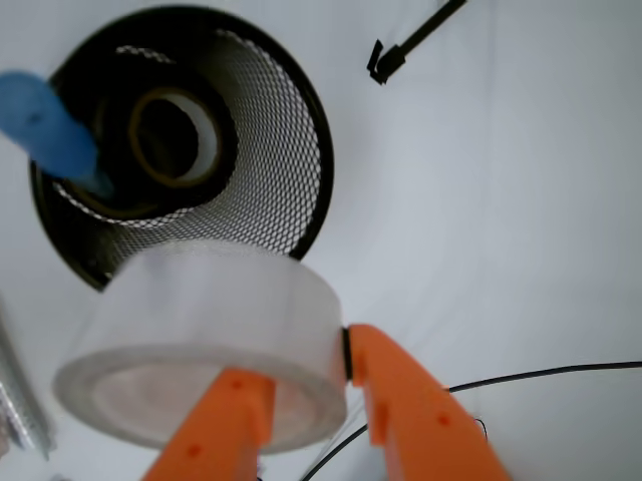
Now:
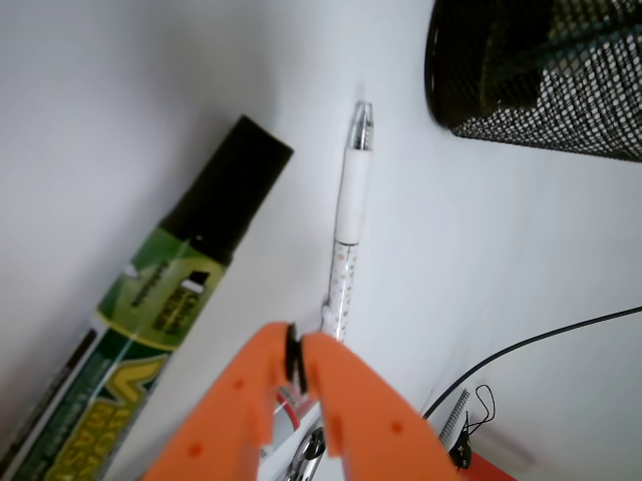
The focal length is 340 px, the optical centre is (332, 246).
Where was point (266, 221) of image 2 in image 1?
out of view
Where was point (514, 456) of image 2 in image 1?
out of view
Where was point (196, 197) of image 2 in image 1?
out of view
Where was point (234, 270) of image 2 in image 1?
out of view
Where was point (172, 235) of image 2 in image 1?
out of view
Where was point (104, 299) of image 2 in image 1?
out of view
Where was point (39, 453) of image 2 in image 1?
out of view
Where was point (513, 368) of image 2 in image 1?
[497, 405]
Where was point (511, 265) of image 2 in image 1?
[453, 300]
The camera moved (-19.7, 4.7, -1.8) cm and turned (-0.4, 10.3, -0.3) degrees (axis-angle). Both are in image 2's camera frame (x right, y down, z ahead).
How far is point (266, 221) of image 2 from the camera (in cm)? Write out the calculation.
In image 1: out of view, so can't triangulate
Depth by eye ≈ 11.2 cm
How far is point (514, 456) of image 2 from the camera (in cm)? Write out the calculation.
In image 1: out of view, so can't triangulate
Depth by eye ≈ 92.5 cm
